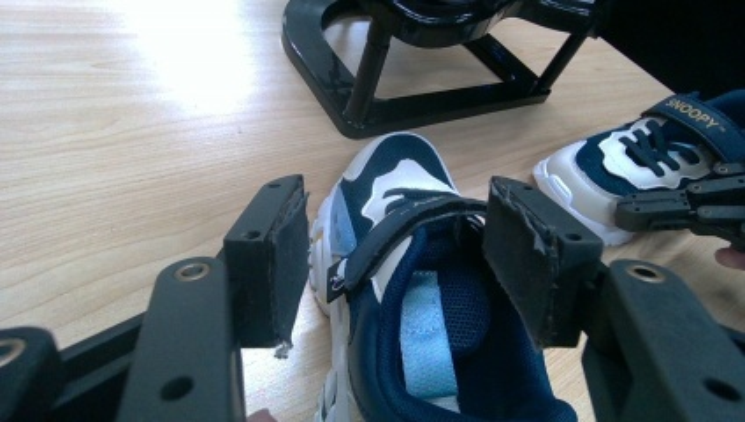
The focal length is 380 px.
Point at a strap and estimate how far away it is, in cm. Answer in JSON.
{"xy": [355, 268], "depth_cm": 14.8}
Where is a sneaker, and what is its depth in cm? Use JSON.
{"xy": [438, 361], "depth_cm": 15.2}
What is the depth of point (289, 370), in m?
0.19
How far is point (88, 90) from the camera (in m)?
0.26
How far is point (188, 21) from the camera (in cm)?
33.8
